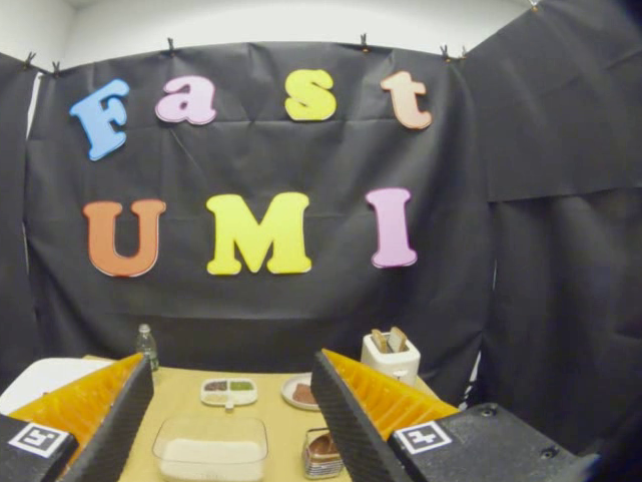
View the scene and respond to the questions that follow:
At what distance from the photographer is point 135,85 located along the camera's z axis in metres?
1.012

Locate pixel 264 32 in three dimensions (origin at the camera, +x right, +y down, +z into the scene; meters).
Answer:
(-0.190, -1.160, 1.270)

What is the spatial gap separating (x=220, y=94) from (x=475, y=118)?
3.692ft

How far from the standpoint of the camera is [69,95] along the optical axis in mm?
861

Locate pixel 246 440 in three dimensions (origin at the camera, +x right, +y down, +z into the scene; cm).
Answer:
(-12.8, 51.6, 59.3)

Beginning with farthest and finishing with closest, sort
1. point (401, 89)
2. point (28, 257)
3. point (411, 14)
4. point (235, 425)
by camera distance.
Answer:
point (411, 14)
point (401, 89)
point (28, 257)
point (235, 425)

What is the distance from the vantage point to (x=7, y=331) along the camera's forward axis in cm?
71.1

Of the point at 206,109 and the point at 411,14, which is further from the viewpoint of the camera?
the point at 411,14

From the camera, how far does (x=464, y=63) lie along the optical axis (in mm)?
1251

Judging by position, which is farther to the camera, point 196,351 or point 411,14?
point 411,14

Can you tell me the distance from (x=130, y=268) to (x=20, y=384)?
0.676 m

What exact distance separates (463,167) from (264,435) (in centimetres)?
126.7

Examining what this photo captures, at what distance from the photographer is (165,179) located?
1053mm

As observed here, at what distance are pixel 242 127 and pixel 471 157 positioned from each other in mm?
966

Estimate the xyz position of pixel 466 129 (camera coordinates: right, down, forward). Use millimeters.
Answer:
(688, -534, 1268)

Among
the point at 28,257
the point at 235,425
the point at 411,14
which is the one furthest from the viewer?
the point at 411,14

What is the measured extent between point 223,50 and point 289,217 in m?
0.878

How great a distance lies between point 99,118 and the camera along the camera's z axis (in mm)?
928

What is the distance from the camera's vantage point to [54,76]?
0.806 m

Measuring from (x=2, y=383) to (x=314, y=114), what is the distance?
5.809ft

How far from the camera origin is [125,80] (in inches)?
38.83

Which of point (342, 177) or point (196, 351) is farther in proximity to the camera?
point (342, 177)

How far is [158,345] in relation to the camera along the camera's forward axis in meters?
1.013
